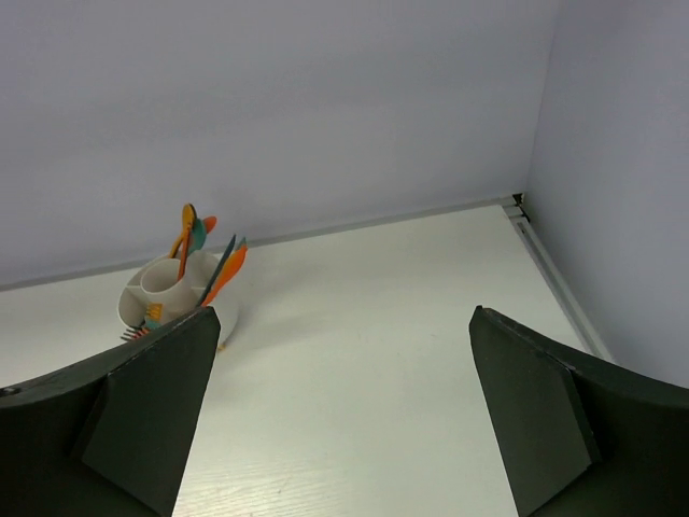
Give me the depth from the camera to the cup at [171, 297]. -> 54.6 centimeters
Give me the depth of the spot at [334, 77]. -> 59.1 centimeters
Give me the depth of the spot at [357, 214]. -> 76.9 centimeters
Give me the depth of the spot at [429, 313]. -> 59.2 centimeters
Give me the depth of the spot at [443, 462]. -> 45.4 centimeters
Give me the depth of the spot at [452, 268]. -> 64.4 centimeters
